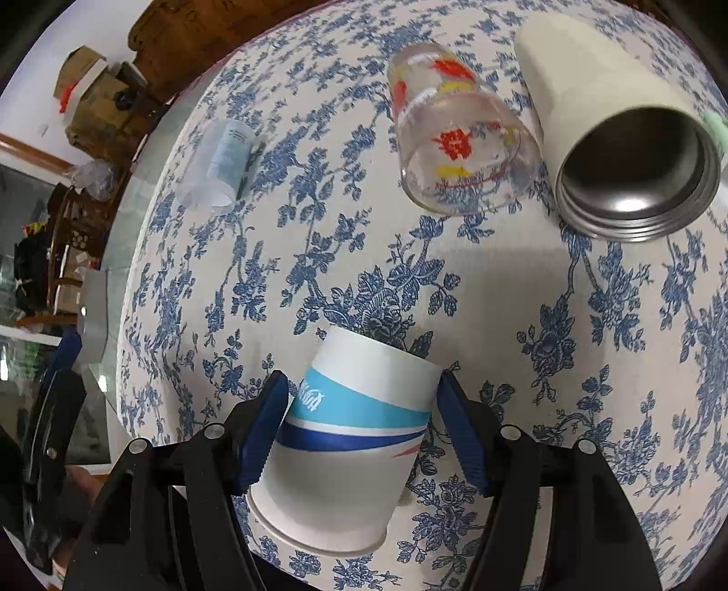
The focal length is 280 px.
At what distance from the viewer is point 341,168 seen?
0.594 feet

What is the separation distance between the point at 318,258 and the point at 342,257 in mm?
17

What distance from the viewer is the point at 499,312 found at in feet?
0.409

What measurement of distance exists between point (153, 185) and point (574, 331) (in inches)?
24.49

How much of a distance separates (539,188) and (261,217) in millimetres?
197

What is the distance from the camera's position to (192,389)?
0.686ft

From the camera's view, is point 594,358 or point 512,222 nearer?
point 594,358

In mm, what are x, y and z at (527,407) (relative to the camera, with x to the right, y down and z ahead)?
(78, 48, 110)

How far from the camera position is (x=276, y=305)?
18.2cm

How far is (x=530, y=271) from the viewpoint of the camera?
0.120 metres

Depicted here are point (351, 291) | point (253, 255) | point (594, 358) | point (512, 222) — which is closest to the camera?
point (594, 358)

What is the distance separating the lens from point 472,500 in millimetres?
110

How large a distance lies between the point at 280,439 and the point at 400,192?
0.478 ft

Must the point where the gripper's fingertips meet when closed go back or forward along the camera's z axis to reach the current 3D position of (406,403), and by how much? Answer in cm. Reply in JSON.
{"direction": "back", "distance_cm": 3.6}

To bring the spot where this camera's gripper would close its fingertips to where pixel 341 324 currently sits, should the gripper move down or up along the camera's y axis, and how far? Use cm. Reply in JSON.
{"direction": "up", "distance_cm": 2.6}

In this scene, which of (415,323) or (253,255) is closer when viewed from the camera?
(415,323)

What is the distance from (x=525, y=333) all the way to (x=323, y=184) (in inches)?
6.30

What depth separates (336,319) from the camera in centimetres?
16.0

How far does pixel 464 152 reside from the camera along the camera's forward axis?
14.3cm

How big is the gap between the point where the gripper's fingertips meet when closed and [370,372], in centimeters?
3.8

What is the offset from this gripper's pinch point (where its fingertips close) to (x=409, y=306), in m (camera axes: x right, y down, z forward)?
(0.023, -0.036, 0.015)

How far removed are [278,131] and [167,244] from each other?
0.628 ft

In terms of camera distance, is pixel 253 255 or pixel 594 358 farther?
pixel 253 255

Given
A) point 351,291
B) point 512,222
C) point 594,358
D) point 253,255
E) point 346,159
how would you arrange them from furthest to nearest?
point 253,255 → point 346,159 → point 351,291 → point 512,222 → point 594,358

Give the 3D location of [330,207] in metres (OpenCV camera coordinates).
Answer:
(-0.021, -0.065, 0.178)

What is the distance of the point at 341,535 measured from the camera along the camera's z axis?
84mm

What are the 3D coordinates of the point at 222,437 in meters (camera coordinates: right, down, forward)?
(-0.042, 0.039, 0.070)
